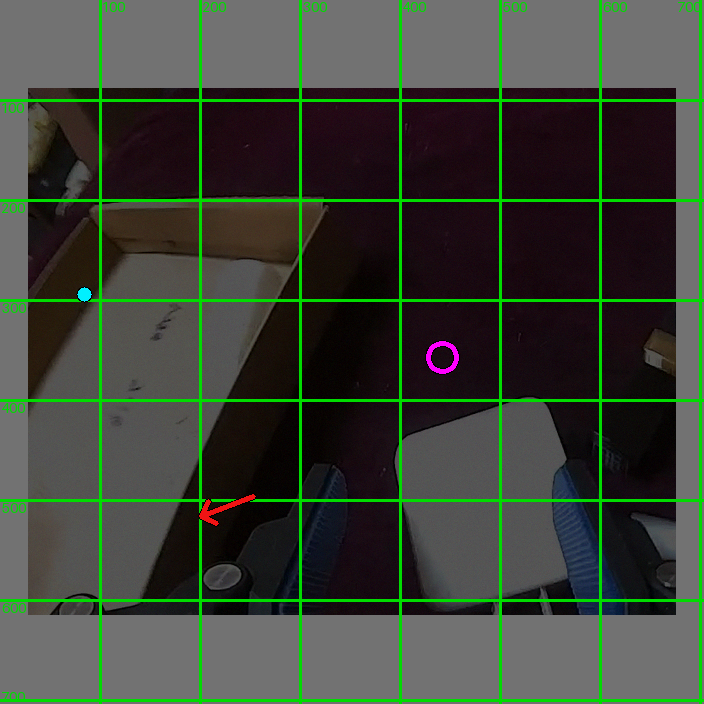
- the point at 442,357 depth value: 181 mm
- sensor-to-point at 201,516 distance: 157 mm
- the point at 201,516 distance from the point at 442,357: 99 mm
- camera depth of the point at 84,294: 307 mm
